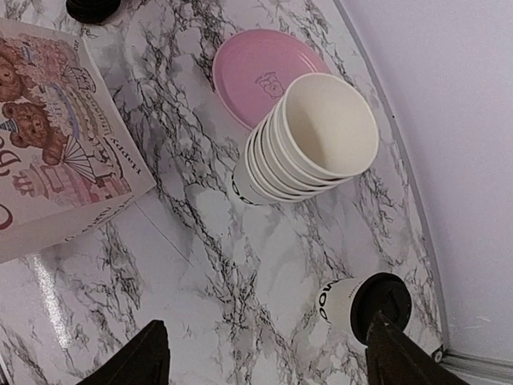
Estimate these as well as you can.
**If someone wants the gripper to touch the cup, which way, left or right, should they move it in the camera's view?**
Right.

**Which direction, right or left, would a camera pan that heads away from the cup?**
Left.

